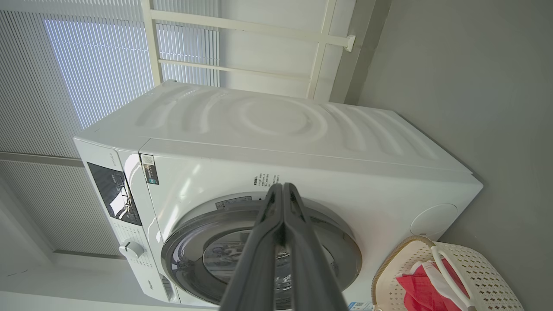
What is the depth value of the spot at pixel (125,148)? That's 38.3cm.
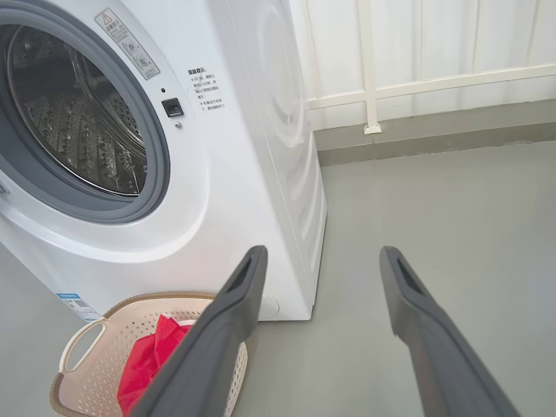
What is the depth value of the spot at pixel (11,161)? That's 52.7cm.
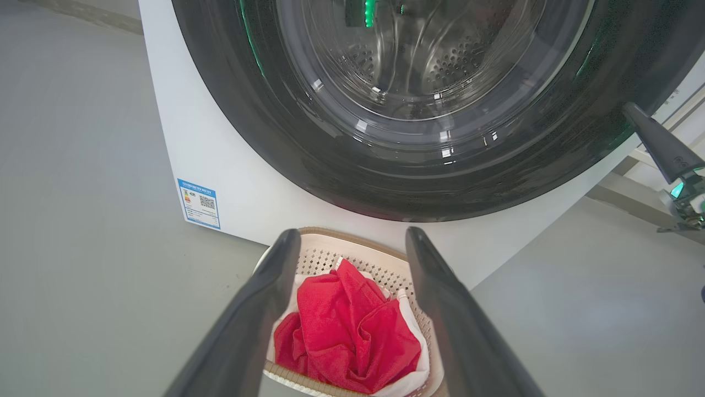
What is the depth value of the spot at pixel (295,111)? That's 31.8cm.
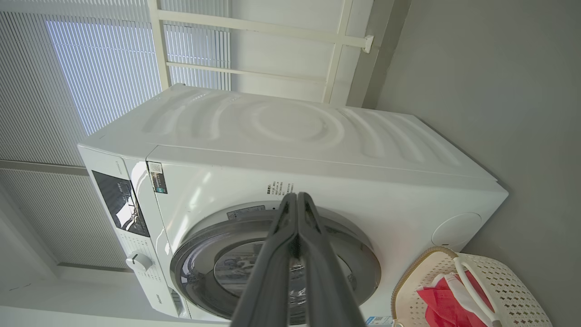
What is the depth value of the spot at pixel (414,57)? That's 84.9cm.
